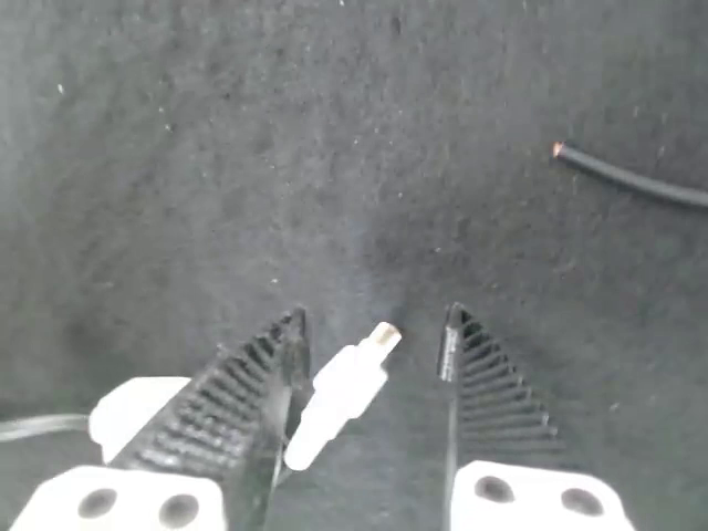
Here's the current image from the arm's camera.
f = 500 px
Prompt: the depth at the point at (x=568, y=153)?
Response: Around 12.8 cm

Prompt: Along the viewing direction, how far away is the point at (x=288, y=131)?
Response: Around 13.9 cm

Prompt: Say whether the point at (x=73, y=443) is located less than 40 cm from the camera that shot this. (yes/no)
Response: Yes

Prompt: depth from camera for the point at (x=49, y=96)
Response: Around 14.8 cm

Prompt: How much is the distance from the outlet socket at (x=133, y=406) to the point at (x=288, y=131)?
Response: Around 9.7 cm

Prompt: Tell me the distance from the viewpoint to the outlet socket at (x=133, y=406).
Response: Around 15.6 cm

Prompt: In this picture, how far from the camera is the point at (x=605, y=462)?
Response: Around 14.2 cm

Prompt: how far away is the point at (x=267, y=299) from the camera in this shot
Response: Around 14.9 cm

